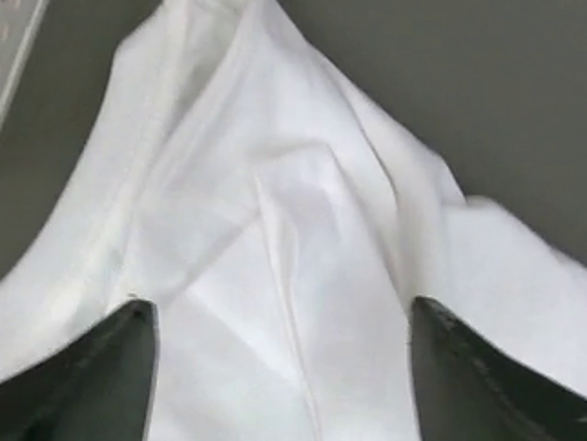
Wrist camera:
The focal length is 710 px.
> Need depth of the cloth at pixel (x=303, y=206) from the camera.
0.255 metres
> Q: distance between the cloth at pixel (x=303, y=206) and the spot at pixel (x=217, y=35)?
0.067 metres
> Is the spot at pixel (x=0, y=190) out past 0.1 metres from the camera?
yes
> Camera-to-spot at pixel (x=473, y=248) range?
0.261 metres
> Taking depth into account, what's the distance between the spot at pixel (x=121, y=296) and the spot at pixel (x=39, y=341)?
0.033 metres
